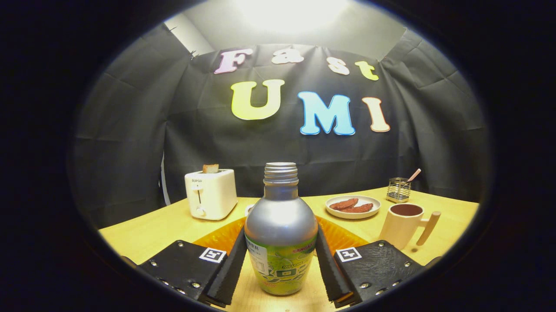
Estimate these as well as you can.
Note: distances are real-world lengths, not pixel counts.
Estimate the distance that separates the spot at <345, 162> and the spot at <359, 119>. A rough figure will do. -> 31 centimetres
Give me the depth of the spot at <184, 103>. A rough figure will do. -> 66 centimetres
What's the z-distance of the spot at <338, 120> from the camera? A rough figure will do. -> 70 centimetres
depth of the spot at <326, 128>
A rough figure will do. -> 69 centimetres
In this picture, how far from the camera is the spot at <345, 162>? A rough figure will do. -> 69 centimetres
